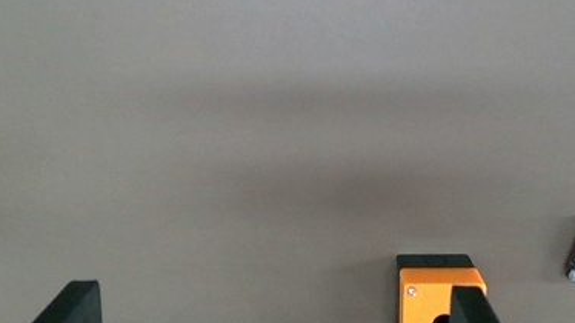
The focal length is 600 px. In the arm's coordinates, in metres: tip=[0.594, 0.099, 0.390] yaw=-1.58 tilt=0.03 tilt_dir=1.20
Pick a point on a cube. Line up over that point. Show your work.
Cube: at (423, 305)
Going straight down, the gripper lands at: (316, 103)
Gap right in the image ≈ 0.094 m
Gap up in the image ≈ -0.170 m
Image right, in the arm's axes = (cos(yaw), sin(yaw)) = (cos(-1.58), sin(-1.58)) = (-0.009, -1.000)
Image up, in the arm's axes = (-sin(yaw), cos(yaw)) = (1.000, -0.009)
Move = gap right × image right + gap up × image up = 0.094 × (-0.009, -1.000) + (-0.170) × (1.000, -0.009) = (-0.171, -0.092) m
Goal = tip + move = (0.594, 0.099) + (-0.171, -0.092) = (0.423, 0.007) m
Length of the move = √((-0.171)² + (-0.092)²) = 0.194 m
Already lined up (within 0.02 m)? 0.194 ≥ 0.02, so no
